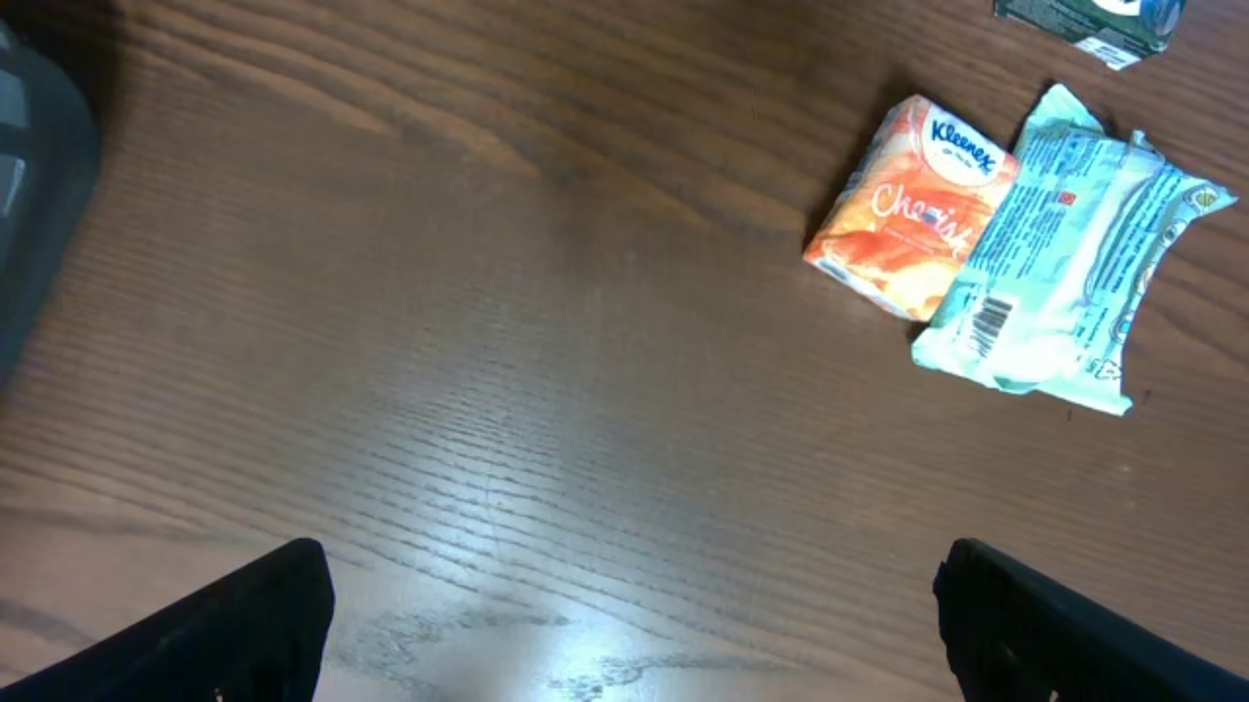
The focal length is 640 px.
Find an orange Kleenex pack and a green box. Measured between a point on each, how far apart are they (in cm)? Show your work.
Orange Kleenex pack: at (922, 197), depth ≈ 24.1 cm
Green box: at (1121, 30), depth ≈ 24.7 cm
Difference in the image plane ≈ 10.7 cm
Depth difference = 24.7 - 24.1 = 0.6 cm
Distance = √(difference in the image plane² + depth difference²) = √(10.7² + 0.6²) = 10.7 cm
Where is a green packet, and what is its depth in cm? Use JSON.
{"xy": [1025, 334], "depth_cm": 24.8}
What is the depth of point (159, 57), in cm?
24.4
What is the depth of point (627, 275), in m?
0.266
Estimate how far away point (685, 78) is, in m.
0.260
